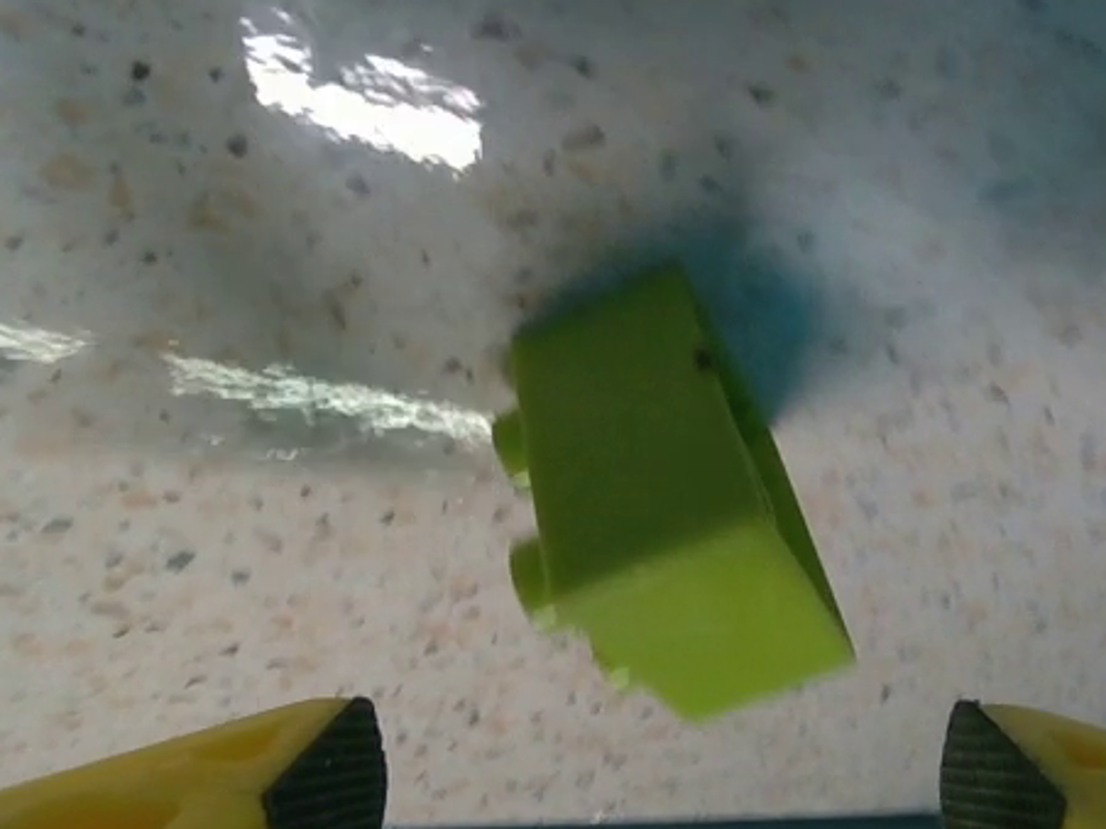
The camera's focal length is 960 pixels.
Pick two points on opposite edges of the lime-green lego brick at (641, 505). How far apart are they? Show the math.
Physical size ≈ 4.4 cm
Edges: (564, 308), (722, 712)
Size in the image = √((722 - 564)² + (712 - 308)²) = 434 px
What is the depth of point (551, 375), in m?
0.091
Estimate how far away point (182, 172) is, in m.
0.076
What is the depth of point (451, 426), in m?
0.104
